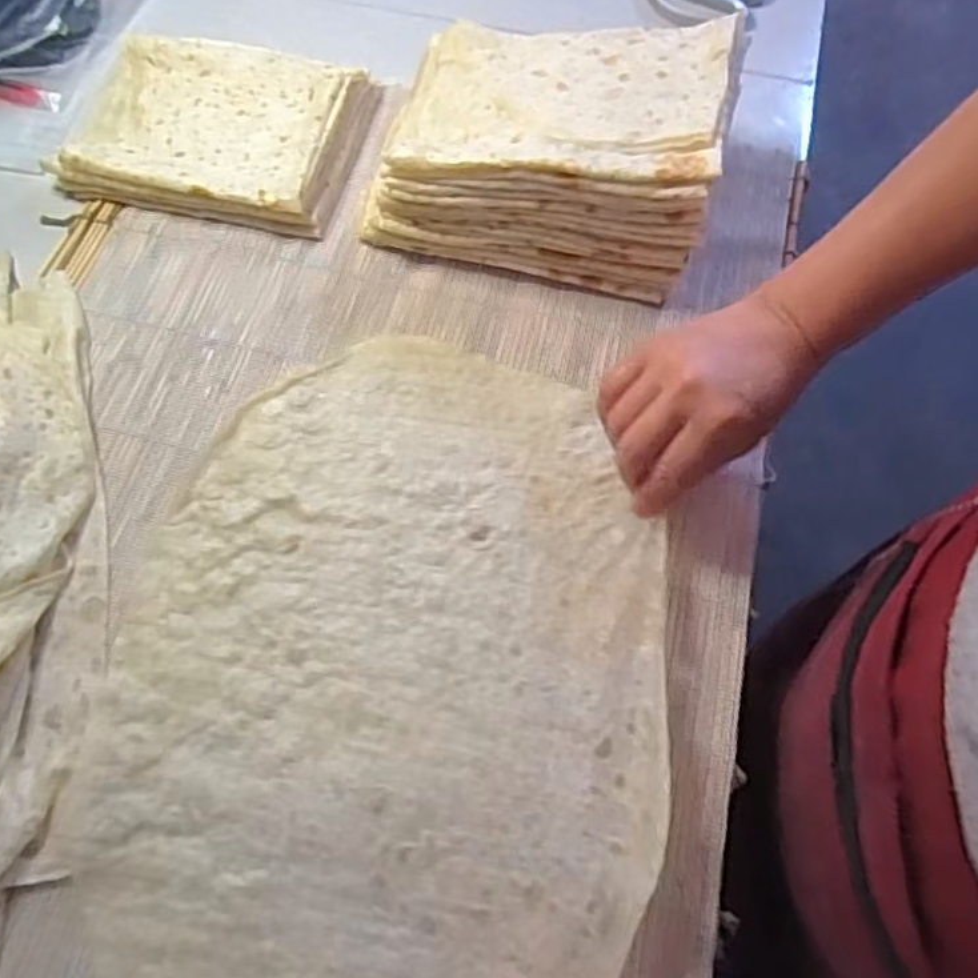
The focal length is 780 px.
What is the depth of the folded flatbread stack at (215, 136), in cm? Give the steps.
Endpoints: (87, 107), (355, 155)
Physical size: about 21.4 cm
Apparent size = sqrt((355 - 87)^2 + (155 - 107)^2) = 272 px
Distance from the camera = focal length * physical size / apparent size = 780 * 21.4 / 272 = 61.4 cm
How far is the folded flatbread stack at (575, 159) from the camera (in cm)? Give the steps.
Endpoints: (375, 171), (722, 171)
Physical size: about 24.4 cm
Apparent size = 722 - 375 = 347 px
Distance from the camera = focal length * physical size / apparent size = 780 * 24.4 / 347 = 54.8 cm
